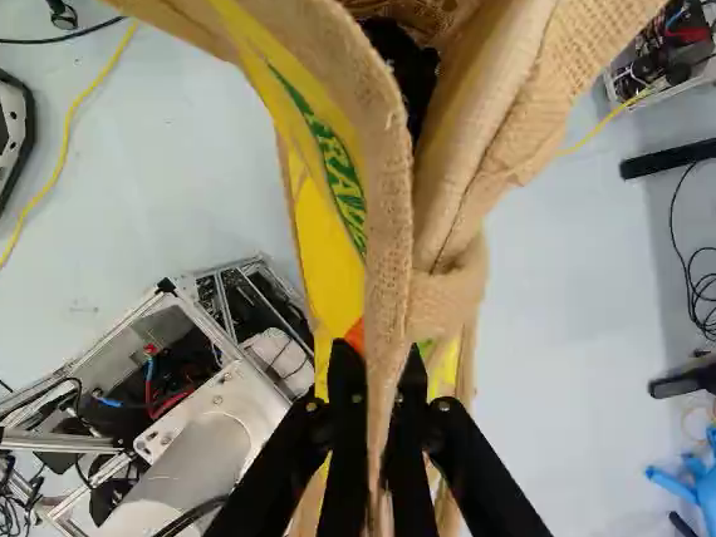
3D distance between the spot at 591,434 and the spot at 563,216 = 90.6 cm
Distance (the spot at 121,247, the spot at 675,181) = 198.1 cm
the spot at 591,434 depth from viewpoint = 113.9 cm
